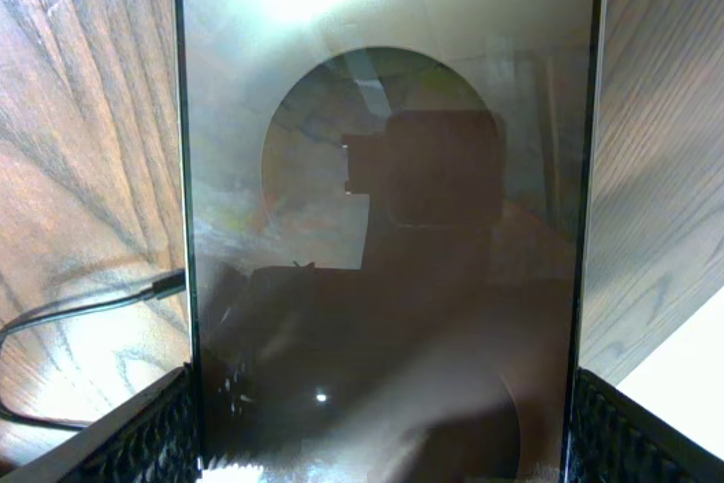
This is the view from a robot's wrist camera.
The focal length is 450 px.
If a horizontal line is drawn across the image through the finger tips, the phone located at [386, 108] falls above it.
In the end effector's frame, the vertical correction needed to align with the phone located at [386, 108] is 5.7 cm up.
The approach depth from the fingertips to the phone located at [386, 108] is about 1.8 cm.
